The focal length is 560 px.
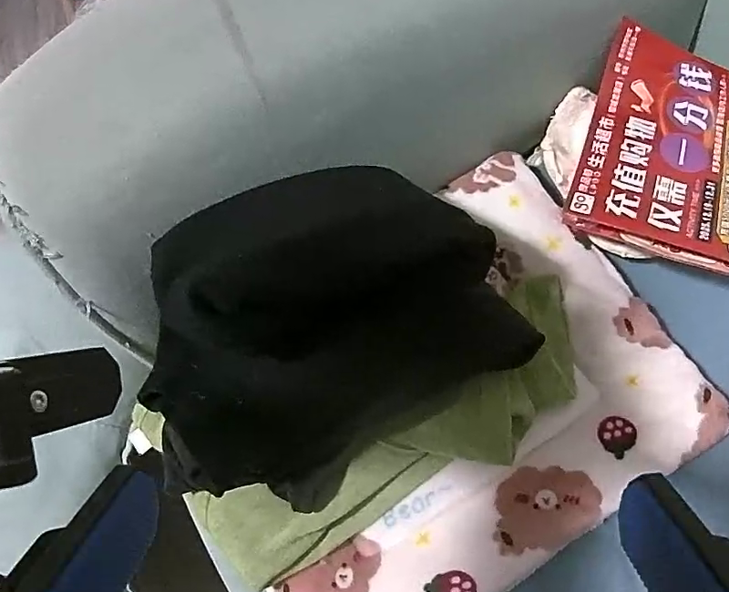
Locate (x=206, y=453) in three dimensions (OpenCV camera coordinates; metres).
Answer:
(-0.097, 0.096, 0.326)

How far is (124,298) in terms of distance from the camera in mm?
377

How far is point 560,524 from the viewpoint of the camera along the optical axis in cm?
36.4

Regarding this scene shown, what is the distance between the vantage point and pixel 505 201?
1.476 ft

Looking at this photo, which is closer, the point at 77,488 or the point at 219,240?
the point at 219,240

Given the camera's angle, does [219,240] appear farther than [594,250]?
No

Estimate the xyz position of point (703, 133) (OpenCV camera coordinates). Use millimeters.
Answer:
(294, -143, 410)

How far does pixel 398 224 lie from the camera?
327 millimetres

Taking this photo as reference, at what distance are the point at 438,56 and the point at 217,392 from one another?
28.4 cm

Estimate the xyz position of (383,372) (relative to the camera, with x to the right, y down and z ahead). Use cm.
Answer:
(1.1, 4.6, 33.5)

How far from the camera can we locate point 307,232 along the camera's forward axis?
0.311m

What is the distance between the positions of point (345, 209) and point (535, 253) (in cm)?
18.4

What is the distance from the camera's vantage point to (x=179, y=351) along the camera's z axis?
1.070 ft

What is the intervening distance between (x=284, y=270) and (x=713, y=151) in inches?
14.71

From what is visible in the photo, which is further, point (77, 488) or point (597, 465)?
point (77, 488)

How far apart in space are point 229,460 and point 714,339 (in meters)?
0.398

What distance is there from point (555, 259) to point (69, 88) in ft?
1.273

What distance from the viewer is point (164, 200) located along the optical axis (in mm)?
350

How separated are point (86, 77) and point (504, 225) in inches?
13.28

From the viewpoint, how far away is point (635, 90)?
1.413 feet

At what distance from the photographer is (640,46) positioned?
0.440 m
